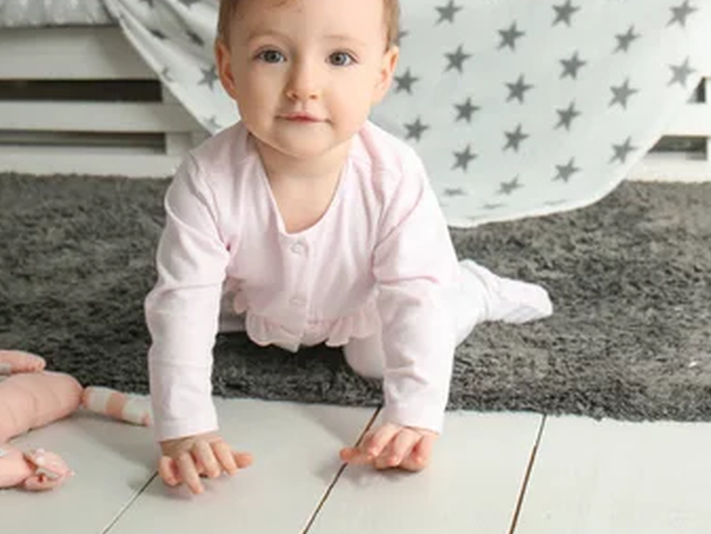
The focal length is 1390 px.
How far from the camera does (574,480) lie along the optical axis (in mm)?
1101

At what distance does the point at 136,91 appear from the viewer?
9.18 ft

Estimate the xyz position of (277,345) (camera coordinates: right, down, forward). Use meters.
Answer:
(-0.08, 0.08, 1.37)

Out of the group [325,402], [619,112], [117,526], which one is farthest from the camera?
[619,112]

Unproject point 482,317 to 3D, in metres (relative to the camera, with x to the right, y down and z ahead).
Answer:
(0.13, 0.05, 1.42)

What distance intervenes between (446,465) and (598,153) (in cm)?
89

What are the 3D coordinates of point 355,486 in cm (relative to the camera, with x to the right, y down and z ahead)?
(0, 17, 110)

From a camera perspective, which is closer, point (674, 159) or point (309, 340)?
point (309, 340)

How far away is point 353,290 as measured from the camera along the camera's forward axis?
1222mm

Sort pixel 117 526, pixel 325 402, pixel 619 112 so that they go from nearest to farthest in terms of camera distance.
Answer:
pixel 117 526 → pixel 325 402 → pixel 619 112

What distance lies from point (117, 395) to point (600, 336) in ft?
1.57

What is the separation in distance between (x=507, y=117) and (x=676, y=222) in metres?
0.29

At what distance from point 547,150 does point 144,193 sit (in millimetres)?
589

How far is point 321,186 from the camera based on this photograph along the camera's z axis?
3.85 feet

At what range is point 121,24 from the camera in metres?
2.03

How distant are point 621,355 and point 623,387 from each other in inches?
3.5

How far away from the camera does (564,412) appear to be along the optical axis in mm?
1233

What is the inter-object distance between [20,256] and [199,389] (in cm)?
68

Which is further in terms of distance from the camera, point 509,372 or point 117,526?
point 509,372

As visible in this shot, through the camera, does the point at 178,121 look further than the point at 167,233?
Yes

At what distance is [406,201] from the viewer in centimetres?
118

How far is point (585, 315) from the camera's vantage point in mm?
1461

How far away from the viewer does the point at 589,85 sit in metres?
1.92
